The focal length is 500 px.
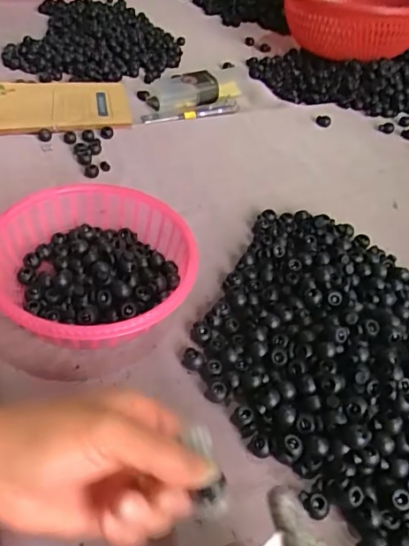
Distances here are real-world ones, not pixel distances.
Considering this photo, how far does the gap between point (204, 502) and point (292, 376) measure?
0.149 meters

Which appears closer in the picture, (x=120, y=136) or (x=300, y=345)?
(x=300, y=345)

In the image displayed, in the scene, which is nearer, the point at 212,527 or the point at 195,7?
the point at 212,527

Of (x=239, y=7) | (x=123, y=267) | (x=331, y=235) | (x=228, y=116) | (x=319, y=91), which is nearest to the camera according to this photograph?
(x=123, y=267)

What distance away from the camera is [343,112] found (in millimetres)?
744

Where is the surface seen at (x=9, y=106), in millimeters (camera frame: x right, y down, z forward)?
(-260, -222, 648)

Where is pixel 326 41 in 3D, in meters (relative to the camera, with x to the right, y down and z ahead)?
(0.198, -0.378, 0.828)

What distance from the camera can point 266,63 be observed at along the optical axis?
85.3 cm

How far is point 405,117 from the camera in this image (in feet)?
2.439

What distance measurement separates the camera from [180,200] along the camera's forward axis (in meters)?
0.543

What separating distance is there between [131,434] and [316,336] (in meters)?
0.200

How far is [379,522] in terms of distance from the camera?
325 mm

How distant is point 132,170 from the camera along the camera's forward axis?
0.589 m

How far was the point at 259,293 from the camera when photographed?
44.7cm

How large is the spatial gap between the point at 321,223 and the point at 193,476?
1.130 ft

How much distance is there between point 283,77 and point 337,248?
18.39 inches

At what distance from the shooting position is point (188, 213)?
53.1 centimetres

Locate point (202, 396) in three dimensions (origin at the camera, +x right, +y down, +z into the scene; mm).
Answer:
(-2, 93, 382)

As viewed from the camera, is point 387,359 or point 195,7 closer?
point 387,359

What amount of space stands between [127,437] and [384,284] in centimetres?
30.4

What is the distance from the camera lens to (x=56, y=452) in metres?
0.238

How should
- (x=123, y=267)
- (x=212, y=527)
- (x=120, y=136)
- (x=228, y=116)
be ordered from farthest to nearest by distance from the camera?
(x=228, y=116) > (x=120, y=136) > (x=123, y=267) > (x=212, y=527)

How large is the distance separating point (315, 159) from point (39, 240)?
0.361 m
